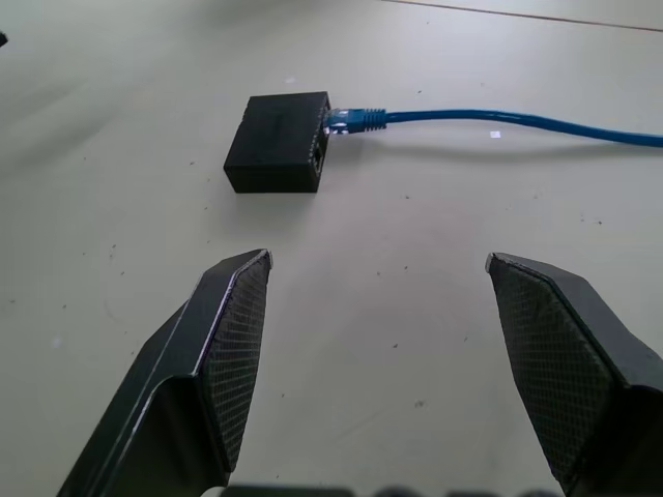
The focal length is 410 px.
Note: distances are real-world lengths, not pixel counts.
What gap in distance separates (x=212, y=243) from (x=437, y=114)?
127 mm

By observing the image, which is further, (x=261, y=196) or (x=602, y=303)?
(x=261, y=196)

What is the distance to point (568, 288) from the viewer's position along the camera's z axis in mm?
73

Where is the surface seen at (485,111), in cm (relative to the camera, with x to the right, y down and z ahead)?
(7.7, -6.7, 19.8)

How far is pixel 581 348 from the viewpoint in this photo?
63 mm

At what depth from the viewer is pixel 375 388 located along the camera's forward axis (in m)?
0.128

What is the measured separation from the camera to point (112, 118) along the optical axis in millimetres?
269

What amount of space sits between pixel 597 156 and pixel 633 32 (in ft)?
0.339

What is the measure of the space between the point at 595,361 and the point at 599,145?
16.2 cm

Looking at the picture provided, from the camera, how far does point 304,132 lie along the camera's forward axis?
0.202m

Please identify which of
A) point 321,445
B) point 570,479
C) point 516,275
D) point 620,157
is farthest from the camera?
point 620,157

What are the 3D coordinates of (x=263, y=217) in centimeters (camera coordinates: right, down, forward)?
(-3.0, -1.5, 19.9)

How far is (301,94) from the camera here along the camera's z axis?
8.62 inches

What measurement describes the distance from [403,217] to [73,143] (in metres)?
0.221

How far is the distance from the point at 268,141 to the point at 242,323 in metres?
0.145

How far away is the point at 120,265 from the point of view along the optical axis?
0.645 feet

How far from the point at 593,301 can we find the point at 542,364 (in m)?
0.015

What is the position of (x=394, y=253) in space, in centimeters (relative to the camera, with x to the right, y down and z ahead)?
(2.8, 0.2, 16.9)

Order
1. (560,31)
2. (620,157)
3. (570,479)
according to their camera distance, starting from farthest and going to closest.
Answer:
(560,31) → (620,157) → (570,479)

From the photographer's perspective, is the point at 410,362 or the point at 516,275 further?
the point at 410,362

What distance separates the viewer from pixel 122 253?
0.661 feet

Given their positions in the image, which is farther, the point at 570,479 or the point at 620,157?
the point at 620,157

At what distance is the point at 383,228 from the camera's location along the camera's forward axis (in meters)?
0.179
